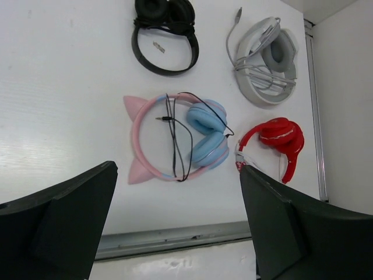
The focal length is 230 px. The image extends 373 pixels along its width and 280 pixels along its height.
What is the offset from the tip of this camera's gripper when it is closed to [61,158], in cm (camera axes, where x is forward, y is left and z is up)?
(23.0, 20.2, -1.0)

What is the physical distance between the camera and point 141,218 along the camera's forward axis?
1.411ft

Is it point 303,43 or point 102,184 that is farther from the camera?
point 303,43

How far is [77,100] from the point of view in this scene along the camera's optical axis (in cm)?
40.4

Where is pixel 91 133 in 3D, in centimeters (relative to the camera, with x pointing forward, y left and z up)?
(40.8, 16.9, 1.5)

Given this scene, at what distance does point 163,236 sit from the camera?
0.45m

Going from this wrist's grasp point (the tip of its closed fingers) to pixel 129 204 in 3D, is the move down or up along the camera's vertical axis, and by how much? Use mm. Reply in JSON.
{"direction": "down", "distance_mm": 99}

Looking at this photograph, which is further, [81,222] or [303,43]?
[303,43]

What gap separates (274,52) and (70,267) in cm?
68.7

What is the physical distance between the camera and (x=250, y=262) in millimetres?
530

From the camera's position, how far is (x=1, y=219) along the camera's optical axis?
0.06 meters

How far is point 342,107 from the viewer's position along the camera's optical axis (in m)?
0.76

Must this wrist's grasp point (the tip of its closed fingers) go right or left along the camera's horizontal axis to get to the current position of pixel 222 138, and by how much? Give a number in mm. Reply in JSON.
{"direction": "right", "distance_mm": 79}

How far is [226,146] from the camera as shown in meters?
0.46

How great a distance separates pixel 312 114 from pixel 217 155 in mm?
482

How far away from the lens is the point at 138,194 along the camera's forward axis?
43.4cm

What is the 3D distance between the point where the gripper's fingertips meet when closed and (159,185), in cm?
31.9

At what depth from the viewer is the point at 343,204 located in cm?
72.5

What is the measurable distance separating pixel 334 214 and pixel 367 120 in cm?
81.5

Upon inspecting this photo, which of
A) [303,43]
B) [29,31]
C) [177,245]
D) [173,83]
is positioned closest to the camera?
[29,31]

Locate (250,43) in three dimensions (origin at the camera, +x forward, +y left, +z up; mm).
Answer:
(555, -154, 240)

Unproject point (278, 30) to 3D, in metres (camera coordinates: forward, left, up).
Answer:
(0.576, -0.234, 0.283)

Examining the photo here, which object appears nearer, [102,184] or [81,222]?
[81,222]

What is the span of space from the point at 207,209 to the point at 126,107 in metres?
0.28

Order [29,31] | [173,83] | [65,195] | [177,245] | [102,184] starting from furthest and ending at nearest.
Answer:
1. [173,83]
2. [177,245]
3. [29,31]
4. [102,184]
5. [65,195]

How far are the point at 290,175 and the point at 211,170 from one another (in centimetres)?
23.6
